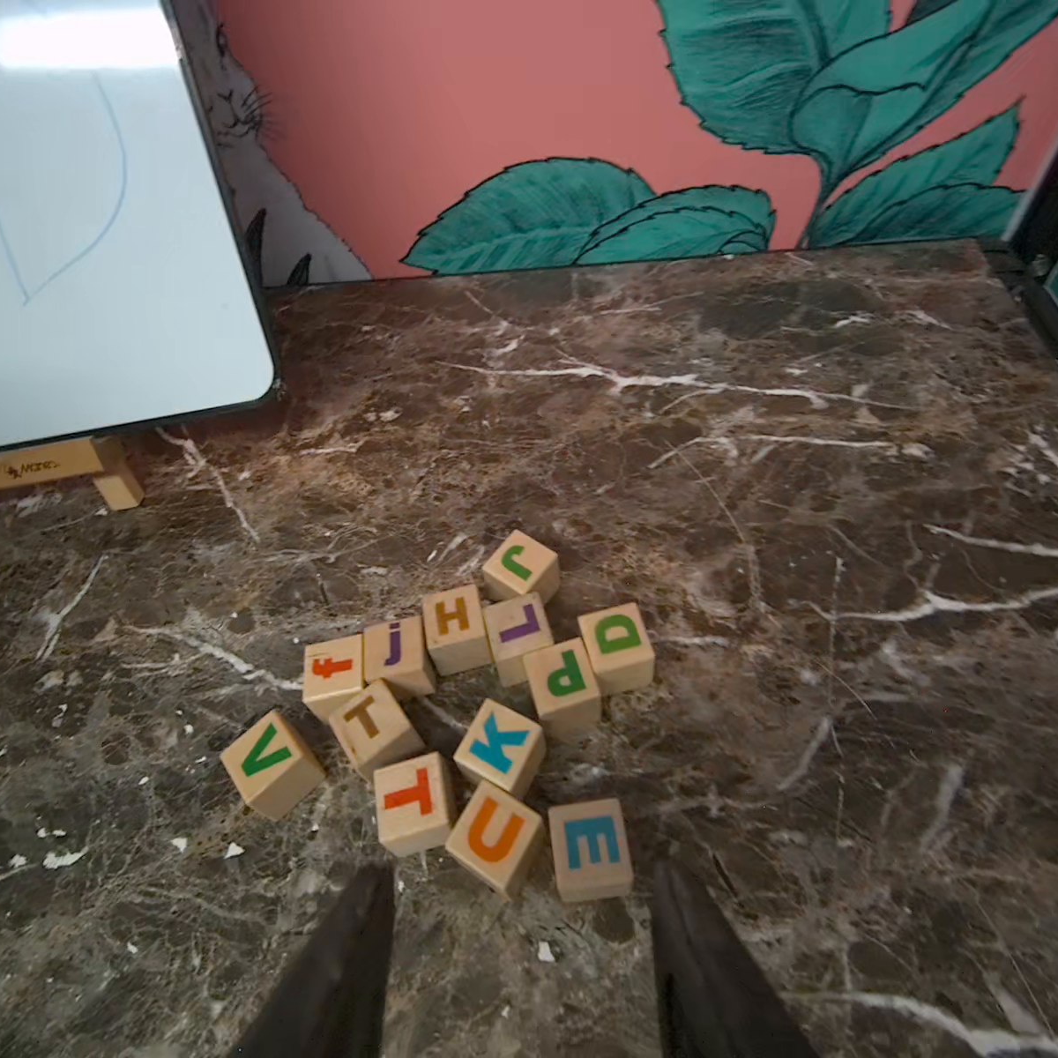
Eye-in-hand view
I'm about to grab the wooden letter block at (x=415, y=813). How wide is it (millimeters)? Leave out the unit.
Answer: 33
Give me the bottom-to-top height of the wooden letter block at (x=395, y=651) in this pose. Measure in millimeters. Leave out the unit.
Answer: 31
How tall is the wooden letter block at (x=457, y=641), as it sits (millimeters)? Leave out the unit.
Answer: 31
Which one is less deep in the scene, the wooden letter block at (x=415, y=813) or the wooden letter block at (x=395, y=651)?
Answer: wooden letter block at (x=415, y=813)
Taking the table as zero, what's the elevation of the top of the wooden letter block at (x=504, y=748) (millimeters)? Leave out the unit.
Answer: 32
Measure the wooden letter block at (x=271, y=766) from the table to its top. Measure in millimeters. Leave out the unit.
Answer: 31
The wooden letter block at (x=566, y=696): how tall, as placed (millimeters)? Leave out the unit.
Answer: 31
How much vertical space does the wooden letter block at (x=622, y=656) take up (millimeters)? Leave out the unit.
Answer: 31
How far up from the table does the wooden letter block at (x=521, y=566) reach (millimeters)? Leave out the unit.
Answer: 30
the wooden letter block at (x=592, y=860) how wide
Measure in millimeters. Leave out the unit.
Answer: 29
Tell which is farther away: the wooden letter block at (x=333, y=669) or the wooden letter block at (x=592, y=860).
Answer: wooden letter block at (x=333, y=669)
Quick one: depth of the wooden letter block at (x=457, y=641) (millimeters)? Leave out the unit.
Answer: 292
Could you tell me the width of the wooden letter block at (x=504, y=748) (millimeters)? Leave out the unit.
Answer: 34
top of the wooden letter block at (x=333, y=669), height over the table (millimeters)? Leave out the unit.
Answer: 31
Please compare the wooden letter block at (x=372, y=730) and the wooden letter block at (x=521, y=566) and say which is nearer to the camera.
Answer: wooden letter block at (x=372, y=730)
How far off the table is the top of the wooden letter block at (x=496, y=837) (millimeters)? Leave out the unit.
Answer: 31
